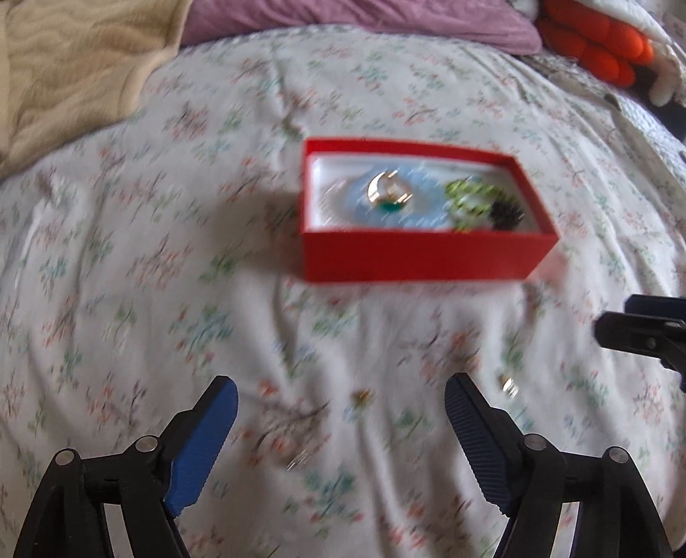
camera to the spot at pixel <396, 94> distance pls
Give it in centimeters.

33.4cm.

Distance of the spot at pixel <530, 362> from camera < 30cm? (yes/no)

Yes.

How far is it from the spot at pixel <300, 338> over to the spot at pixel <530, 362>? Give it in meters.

0.164m.

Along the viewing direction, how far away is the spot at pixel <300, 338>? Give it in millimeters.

195mm.

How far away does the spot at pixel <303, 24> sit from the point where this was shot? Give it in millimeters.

434mm.

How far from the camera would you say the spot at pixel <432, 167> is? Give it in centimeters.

23.4cm.

